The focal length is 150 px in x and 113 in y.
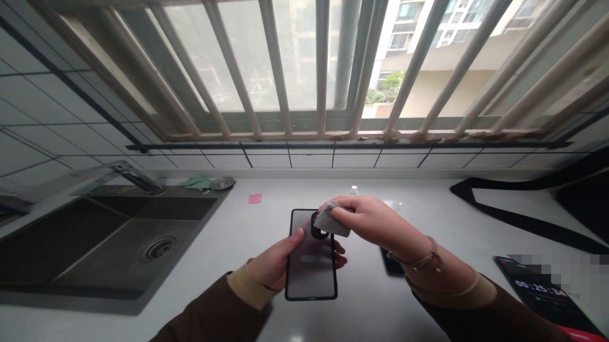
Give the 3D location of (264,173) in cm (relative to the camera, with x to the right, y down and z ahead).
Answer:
(-16.9, 1.0, 58.3)

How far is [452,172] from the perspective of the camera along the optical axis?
530mm

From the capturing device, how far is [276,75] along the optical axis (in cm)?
35.4

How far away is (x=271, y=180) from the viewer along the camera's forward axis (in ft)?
1.94

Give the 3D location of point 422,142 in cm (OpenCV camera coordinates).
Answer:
(33.9, -11.6, 45.7)

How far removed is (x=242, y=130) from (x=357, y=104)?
348 mm

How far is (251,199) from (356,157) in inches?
15.73

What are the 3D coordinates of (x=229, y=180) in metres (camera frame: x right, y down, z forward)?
(-0.304, 0.044, 0.582)

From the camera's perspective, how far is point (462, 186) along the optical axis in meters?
0.51

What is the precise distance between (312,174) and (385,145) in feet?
0.90

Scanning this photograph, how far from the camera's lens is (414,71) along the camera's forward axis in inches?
13.11

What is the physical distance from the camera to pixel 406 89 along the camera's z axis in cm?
36.1

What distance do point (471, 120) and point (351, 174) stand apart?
378 mm

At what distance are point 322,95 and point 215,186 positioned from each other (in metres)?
0.53

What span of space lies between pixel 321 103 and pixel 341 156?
0.22 m

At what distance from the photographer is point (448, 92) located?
1.168 ft

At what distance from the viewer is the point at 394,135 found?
44.7 centimetres

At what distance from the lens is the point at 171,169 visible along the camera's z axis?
1.953 ft
